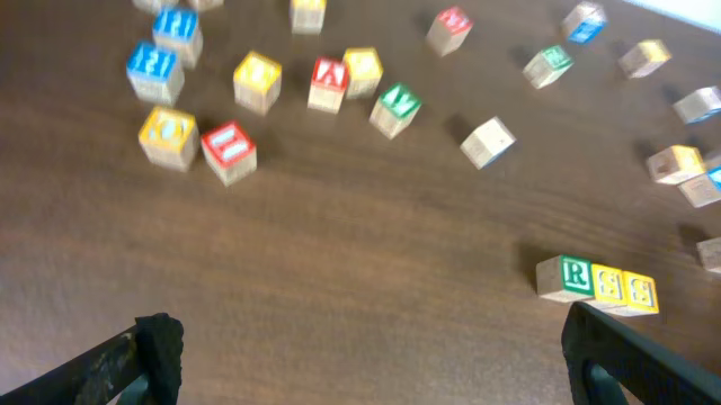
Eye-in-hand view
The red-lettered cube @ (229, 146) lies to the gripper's left.
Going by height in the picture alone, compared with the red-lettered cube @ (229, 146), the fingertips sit lower.
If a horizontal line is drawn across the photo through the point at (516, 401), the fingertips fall above it.
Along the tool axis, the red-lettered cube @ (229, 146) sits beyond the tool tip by 19.4 centimeters.
